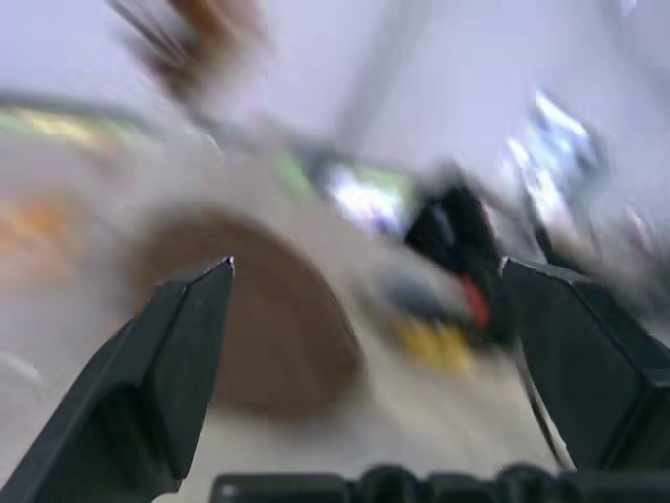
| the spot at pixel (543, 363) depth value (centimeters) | 8.7 |
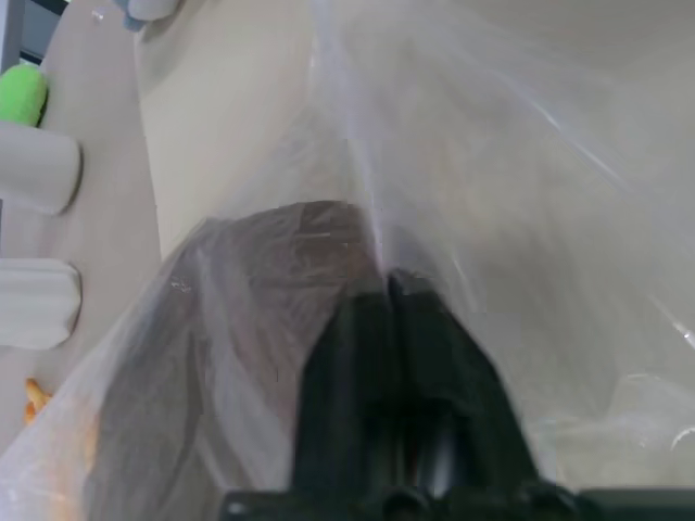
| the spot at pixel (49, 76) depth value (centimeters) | 53.0 |
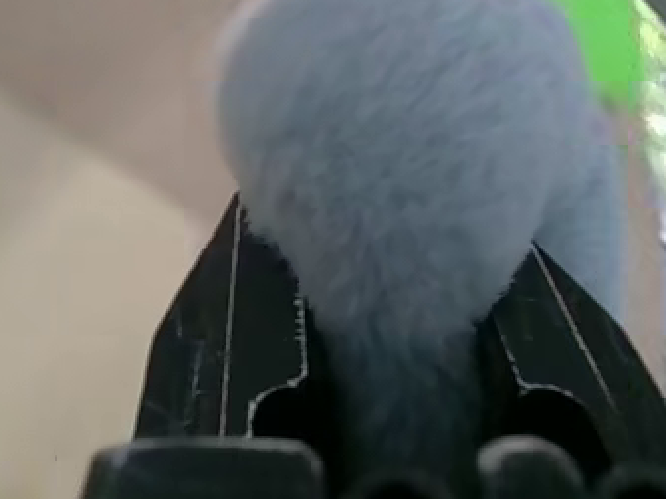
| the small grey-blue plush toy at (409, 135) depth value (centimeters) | 6.7 |
